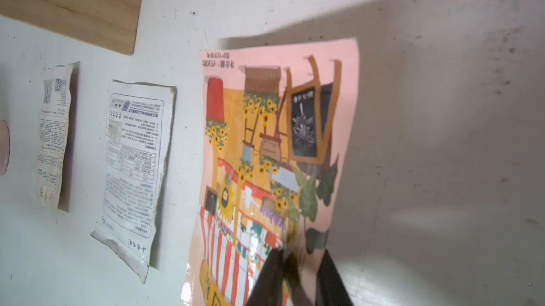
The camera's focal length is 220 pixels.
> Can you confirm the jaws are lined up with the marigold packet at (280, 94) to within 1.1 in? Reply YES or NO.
NO
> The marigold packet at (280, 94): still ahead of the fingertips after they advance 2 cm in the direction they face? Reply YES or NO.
YES
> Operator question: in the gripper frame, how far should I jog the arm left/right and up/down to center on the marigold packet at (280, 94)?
0.3 in to the left, then 2.3 in up
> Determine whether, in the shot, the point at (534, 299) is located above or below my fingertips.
below
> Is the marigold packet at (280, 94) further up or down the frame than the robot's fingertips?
up
